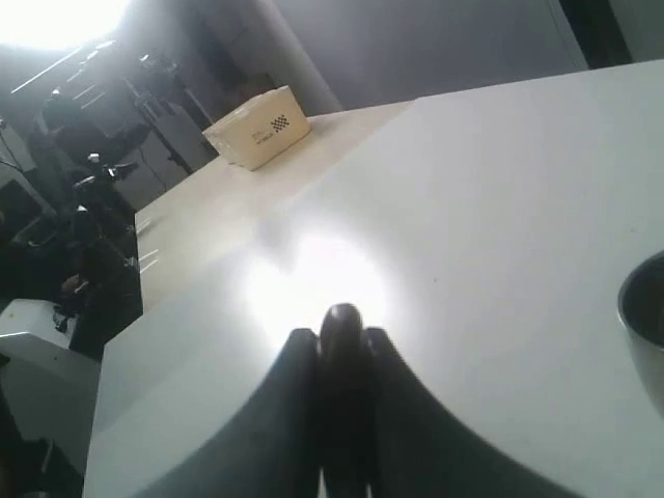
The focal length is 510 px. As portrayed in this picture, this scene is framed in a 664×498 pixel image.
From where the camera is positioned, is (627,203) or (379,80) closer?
(627,203)

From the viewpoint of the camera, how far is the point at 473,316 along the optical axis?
39.5cm

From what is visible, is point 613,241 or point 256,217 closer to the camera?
point 613,241

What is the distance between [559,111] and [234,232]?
0.64 meters

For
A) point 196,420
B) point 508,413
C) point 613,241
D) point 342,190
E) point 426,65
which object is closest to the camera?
point 508,413

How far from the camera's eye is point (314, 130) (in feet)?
4.96

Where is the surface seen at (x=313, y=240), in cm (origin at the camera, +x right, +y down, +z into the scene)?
(-2.4, 2.1, 73.5)

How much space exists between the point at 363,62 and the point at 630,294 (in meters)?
1.71

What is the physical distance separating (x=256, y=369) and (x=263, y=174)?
91.4cm

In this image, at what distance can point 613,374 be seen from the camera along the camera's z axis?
0.947ft

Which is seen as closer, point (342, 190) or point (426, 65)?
point (342, 190)

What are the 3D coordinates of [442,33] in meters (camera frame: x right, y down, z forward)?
(0.300, -0.517, 1.383)

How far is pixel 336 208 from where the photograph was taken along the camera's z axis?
79.8 centimetres

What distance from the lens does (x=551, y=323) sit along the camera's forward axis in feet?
1.14

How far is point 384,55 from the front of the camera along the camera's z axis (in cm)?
167.5

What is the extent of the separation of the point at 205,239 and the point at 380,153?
0.44 meters

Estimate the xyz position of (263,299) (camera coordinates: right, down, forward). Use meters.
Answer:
(-0.087, 0.095, 0.659)

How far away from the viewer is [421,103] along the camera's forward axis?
3.464 feet

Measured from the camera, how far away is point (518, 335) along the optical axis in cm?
35.4

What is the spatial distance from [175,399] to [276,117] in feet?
3.49

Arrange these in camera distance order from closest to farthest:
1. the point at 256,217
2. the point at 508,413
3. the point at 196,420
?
the point at 508,413 → the point at 196,420 → the point at 256,217

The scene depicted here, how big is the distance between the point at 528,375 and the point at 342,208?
1.603 ft

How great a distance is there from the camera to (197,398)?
53.8 cm
